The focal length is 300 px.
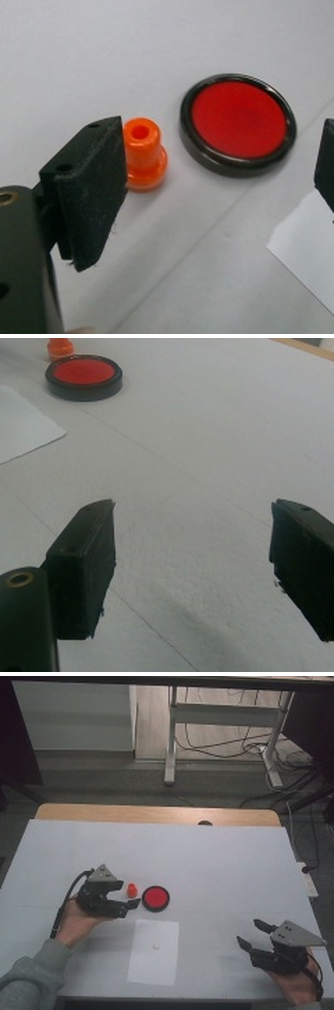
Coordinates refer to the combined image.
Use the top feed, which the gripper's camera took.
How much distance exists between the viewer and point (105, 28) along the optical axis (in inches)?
8.62

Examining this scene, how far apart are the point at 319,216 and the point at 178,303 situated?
0.284ft

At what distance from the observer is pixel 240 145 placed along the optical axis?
0.531 feet

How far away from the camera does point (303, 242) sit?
14.7 centimetres

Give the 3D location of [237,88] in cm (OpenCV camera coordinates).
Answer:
(4.3, -4.8, 18.1)

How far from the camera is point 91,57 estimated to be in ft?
0.668

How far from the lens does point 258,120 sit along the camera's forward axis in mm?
170

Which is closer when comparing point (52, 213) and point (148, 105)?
point (52, 213)

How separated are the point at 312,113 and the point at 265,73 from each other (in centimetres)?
4.4

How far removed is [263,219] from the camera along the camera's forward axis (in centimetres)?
15.3

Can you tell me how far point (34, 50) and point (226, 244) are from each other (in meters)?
0.170

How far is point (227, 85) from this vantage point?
0.596 feet

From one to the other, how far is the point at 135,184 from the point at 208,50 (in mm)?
121

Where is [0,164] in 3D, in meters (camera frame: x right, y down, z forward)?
(-0.083, -0.001, 0.163)

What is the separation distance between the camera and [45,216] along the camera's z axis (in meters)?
0.078

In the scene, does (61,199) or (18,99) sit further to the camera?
(18,99)

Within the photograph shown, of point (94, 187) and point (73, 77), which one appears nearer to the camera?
point (94, 187)

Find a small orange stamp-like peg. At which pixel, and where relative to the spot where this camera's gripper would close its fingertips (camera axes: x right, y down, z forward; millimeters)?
[143, 150], offset (-27, -2, 28)
